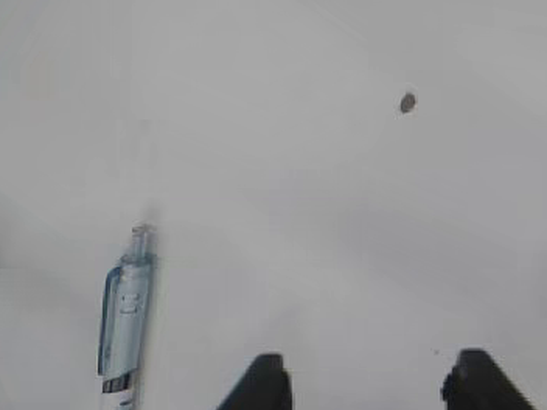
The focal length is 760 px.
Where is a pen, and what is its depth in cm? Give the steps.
Position in the image: (128, 281)
Edges: (99, 374), (136, 379)
Size in the image = √((136 - 99)² + (379 - 374)²) = 37 px
Physical size ≈ 1.3 cm
Depth = focal length × physical size / size in the image = 760 × 1.3 / 37 = 26.7 cm
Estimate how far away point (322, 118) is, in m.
0.266
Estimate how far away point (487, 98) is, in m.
0.260
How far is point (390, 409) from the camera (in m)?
0.286
